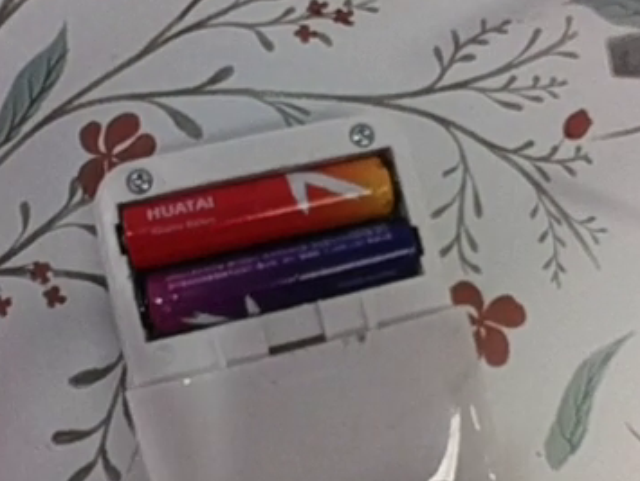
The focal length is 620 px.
Input: Which is nearest the camera out of point column 345, row 460 and point column 303, row 51?
Output: Point column 345, row 460
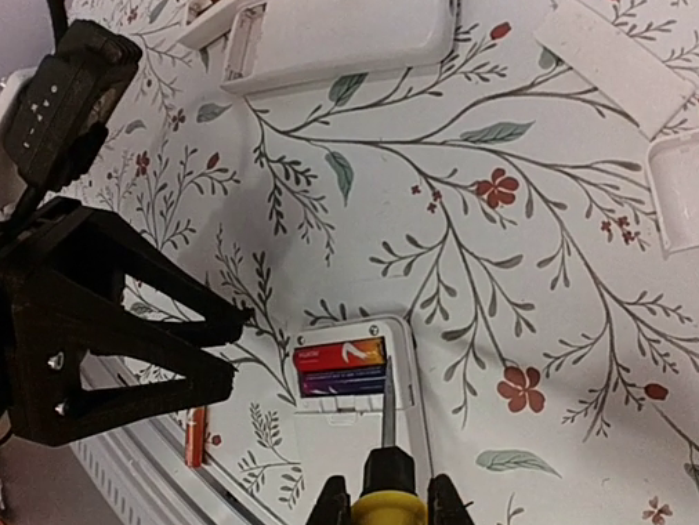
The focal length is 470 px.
Input: Which is nearest the camera out of point column 276, row 126 and point column 149, row 17?
Output: Point column 276, row 126
